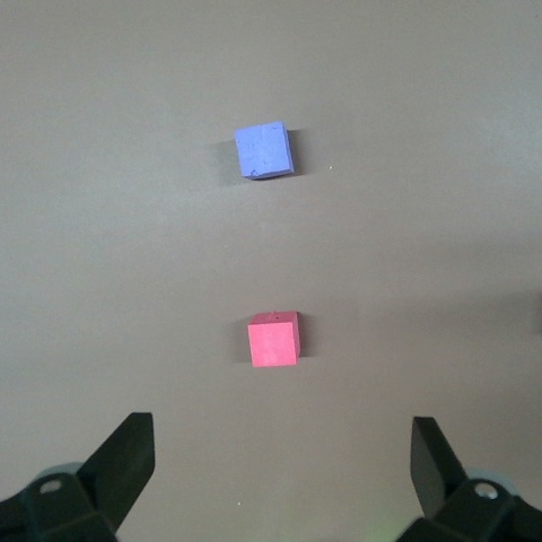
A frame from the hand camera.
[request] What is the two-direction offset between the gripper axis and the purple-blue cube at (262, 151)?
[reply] Left by 5.0cm, up by 18.1cm.
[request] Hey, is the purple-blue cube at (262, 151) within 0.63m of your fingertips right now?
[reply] yes
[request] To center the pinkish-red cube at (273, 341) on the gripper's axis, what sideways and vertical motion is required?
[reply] Left by 3.9cm, down by 5.9cm.
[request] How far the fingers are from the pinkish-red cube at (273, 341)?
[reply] Approximately 41.1cm.
